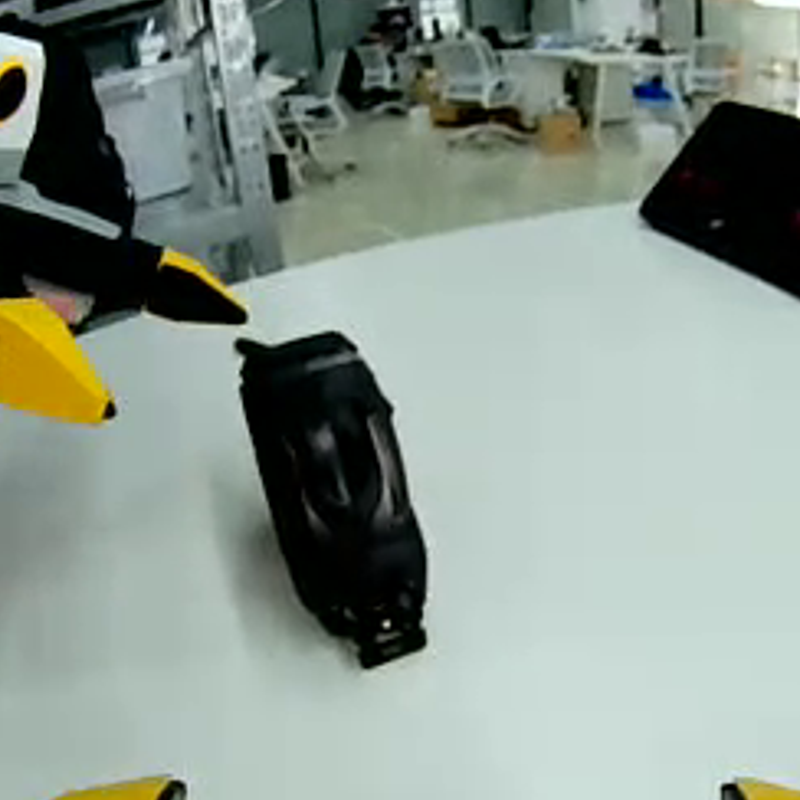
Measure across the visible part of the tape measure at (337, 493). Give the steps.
Actual size ≈ 11.3 cm
Opposite edges: (299, 338), (380, 662)
Size in pixels = √((380 - 299)² + (662 - 338)²) = 334 px
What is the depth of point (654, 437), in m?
0.315
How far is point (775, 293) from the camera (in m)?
0.445
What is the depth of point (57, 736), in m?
0.199
